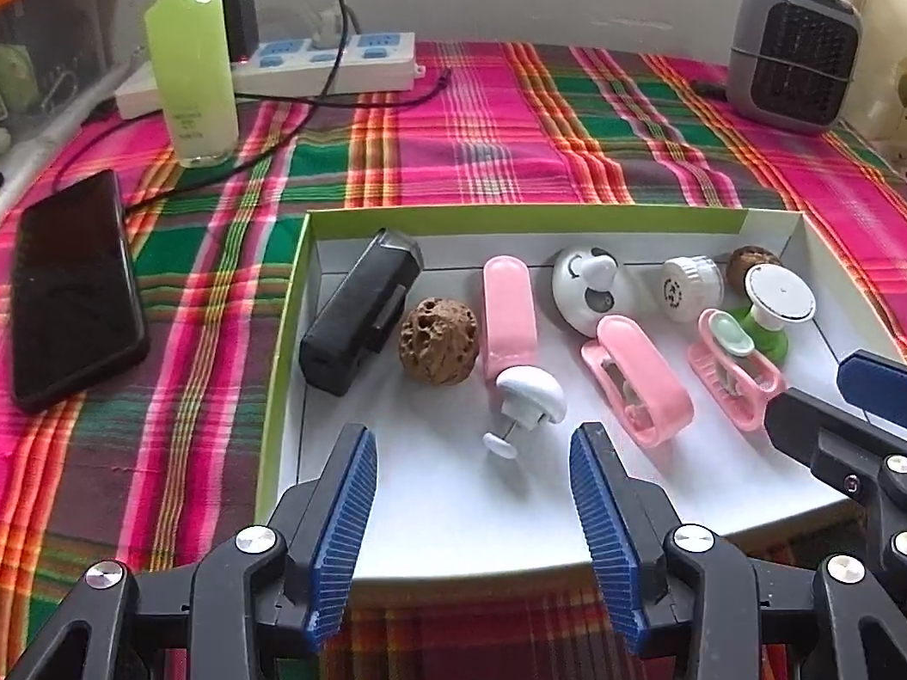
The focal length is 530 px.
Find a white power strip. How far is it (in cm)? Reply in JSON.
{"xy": [378, 61], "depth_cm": 36.2}
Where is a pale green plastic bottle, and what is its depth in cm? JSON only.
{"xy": [187, 41], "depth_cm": 24.3}
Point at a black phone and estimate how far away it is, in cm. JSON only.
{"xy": [77, 321], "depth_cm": 19.3}
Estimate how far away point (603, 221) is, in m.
0.225
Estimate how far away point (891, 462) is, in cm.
8.9
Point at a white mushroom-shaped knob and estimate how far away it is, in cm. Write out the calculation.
Location: (531, 391)
Edges: (501, 408), (560, 421)
Size in pixels = √((560 - 501)² + (421 - 408)²) = 60 px
Actual size ≈ 2.0 cm
Distance = focal length × actual size / size in pixels = 530 × 2.0 / 60 = 17.7 cm
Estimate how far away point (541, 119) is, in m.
0.354
